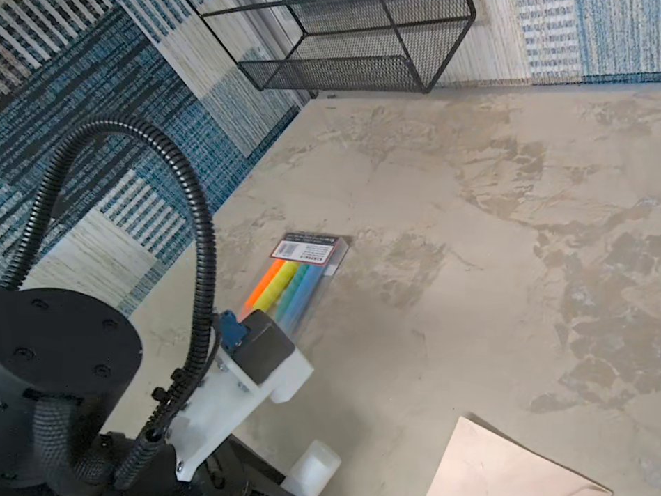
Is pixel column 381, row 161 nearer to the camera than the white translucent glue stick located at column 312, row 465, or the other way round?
the white translucent glue stick located at column 312, row 465

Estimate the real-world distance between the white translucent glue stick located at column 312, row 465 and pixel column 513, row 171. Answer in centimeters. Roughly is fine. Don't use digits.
thirty-three centimetres

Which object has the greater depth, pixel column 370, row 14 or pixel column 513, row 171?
pixel column 370, row 14

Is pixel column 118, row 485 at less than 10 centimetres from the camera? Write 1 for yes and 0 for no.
0

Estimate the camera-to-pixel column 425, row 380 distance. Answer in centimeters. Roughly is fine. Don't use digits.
thirty-eight centimetres

